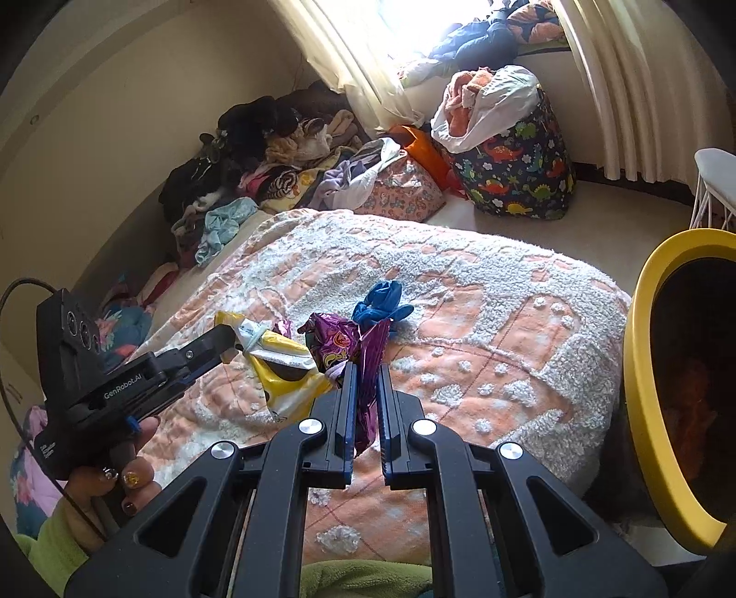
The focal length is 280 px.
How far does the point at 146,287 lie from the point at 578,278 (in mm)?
2212

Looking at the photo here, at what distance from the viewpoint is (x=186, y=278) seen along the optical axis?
4.016 feet

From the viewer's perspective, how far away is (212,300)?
0.610 m

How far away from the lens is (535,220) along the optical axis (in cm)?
96.7

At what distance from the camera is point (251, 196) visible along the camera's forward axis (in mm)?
1512

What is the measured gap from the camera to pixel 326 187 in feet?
4.247

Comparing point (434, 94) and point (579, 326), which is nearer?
point (579, 326)

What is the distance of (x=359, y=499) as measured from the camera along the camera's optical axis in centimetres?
15.6

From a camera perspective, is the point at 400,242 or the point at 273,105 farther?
the point at 273,105

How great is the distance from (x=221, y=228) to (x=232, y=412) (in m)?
1.164

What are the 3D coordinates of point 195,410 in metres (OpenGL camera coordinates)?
(-0.230, -0.146, -0.310)

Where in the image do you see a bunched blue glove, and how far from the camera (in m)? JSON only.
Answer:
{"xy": [381, 306], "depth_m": 0.252}

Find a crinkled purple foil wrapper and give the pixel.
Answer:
(350, 343)

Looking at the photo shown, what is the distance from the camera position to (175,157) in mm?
1648

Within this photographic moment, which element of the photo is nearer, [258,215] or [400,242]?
[400,242]

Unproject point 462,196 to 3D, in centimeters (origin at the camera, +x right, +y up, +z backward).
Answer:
(51.0, 56.3, -136.5)

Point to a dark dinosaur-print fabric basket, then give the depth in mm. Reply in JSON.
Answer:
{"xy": [516, 171], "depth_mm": 830}

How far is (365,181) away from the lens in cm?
119.7

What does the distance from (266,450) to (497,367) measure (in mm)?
169

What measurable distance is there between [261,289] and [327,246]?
15.2cm
